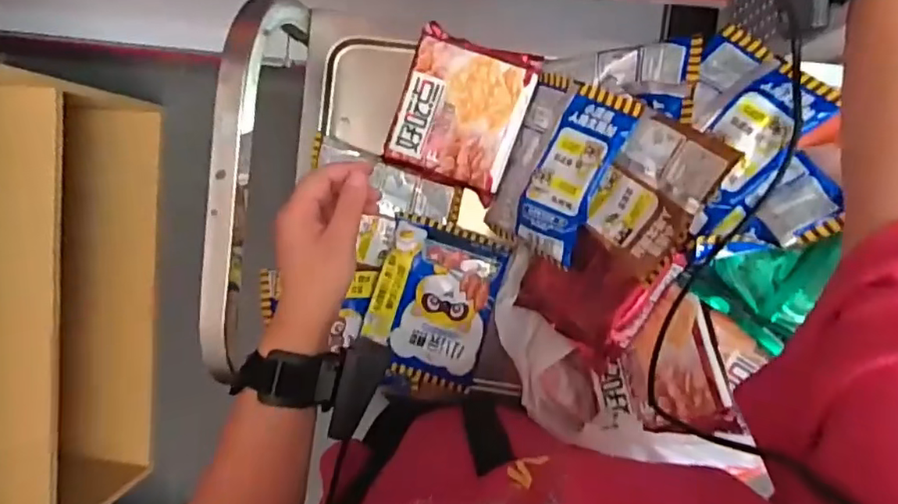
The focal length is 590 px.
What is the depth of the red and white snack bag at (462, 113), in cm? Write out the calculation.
Opposite edges: (483, 46), (439, 181)
True span ≈ 14.1 cm
Apparent span = √((483 - 439)² + (181 - 46)²) = 142 px
Distance = focal length × true span / apparent span = 590 × 14.1 / 142 = 58.6 cm
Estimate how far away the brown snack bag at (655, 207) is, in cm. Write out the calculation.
Opposite edges: (697, 129), (611, 264)
True span ≈ 13.6 cm
Apparent span = √((697 - 611)² + (264 - 129)²) = 160 px
Distance = focal length × true span / apparent span = 590 × 13.6 / 160 = 50.1 cm
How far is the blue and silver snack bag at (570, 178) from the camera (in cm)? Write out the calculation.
Opposite edges: (596, 85), (521, 242)
True span ≈ 16.1 cm
Apparent span = √((596 - 521)² + (242 - 85)²) = 174 px
Distance = focal length × true span / apparent span = 590 × 16.1 / 174 = 54.6 cm
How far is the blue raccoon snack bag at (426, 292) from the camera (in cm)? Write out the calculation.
Opposite edges: (456, 226), (412, 382)
True span ≈ 17.0 cm
Apparent span = √((456 - 412)² + (382 - 226)²) = 162 px
Distance = focal length × true span / apparent span = 590 × 17.0 / 162 = 61.9 cm
